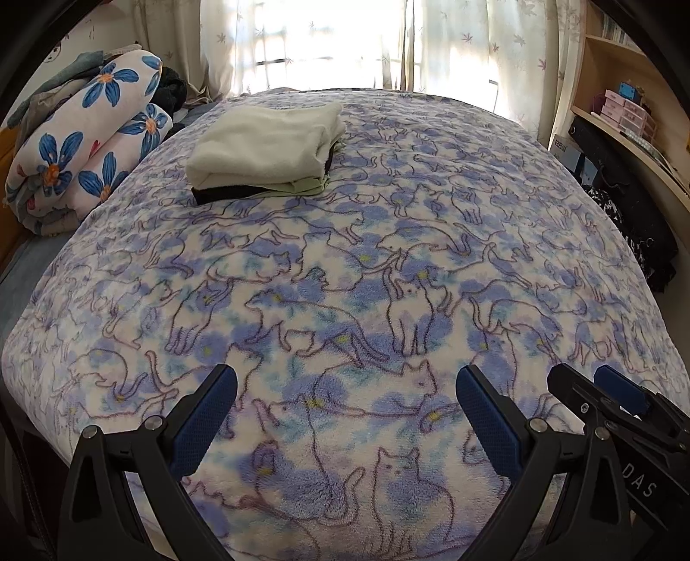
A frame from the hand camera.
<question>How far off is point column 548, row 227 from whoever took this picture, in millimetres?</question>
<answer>It's 412mm away.</answer>
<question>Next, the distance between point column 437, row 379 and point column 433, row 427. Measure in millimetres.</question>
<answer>Roughly 49mm.</answer>
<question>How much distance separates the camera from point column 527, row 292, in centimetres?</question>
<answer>Point column 527, row 292 sits about 31.3cm away.</answer>
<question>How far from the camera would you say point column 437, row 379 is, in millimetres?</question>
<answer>235mm, roughly.</answer>
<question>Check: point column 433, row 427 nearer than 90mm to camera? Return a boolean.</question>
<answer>false</answer>
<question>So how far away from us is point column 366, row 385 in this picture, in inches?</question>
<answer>Roughly 9.3in.</answer>
